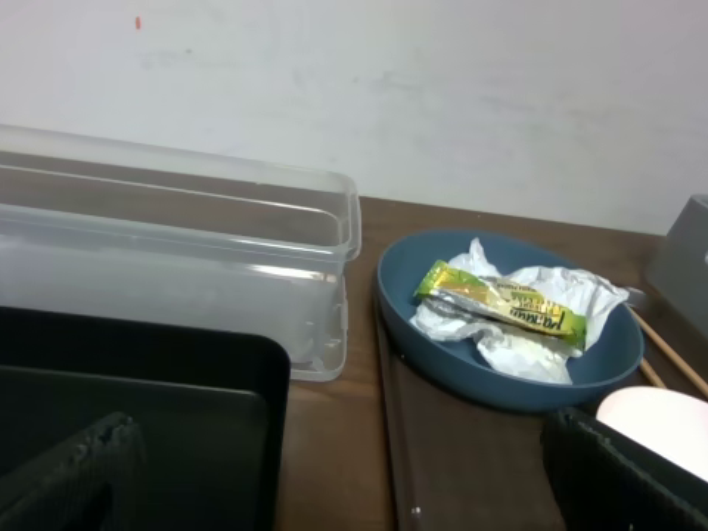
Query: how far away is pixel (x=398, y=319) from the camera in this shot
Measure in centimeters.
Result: The distance from the camera to pixel (x=398, y=319) is 33.8 cm.
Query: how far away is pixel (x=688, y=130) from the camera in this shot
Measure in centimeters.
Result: From the lens, pixel (x=688, y=130) is about 60.0 cm away.
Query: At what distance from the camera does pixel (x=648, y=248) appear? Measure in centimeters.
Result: The camera is separated from pixel (x=648, y=248) by 62.8 cm.
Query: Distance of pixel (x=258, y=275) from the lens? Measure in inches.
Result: Pixel (x=258, y=275) lies at roughly 11.4 in from the camera.
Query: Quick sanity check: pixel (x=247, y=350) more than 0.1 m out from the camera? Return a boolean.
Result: True
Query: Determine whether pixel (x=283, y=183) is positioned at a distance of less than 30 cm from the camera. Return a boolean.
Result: False
